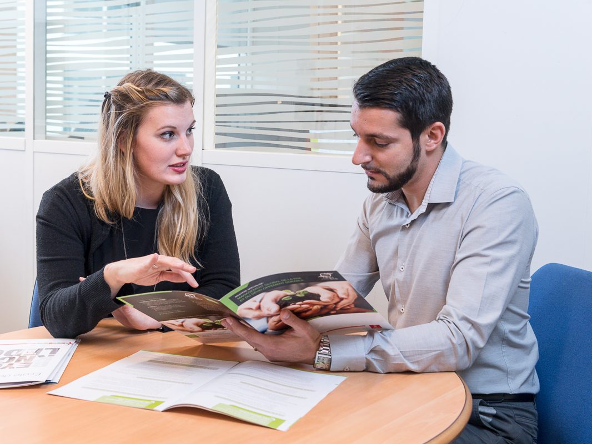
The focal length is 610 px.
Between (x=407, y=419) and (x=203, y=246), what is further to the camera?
(x=203, y=246)

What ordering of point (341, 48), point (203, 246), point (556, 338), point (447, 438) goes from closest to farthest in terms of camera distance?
point (447, 438), point (556, 338), point (203, 246), point (341, 48)

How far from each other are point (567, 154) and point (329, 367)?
1291 mm

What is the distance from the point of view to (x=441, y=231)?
1.54 m

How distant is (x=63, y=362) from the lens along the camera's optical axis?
1.34 m

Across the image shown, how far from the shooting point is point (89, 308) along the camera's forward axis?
1454mm

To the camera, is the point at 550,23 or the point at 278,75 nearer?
the point at 550,23

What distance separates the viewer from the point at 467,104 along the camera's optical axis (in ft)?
7.38

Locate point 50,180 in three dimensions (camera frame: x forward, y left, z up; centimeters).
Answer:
(333, 135, 23)

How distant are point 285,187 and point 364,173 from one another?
15.2 inches

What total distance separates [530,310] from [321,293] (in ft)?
2.50

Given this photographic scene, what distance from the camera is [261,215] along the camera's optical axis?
9.06ft

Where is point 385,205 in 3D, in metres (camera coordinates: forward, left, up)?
(1.74, -0.26, 0.05)

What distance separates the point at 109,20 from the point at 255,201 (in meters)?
1.35

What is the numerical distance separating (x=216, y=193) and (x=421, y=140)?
74 centimetres

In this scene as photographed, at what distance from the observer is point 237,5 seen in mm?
2797

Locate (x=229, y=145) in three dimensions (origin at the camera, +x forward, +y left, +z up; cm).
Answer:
(288, 32, 37)

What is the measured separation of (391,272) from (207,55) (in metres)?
1.64

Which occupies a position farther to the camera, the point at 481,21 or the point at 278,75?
the point at 278,75

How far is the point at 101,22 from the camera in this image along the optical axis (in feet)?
10.6

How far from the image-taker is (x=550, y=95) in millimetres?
2107

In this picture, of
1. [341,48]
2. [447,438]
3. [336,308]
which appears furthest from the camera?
[341,48]

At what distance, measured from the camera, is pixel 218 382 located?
1204 mm
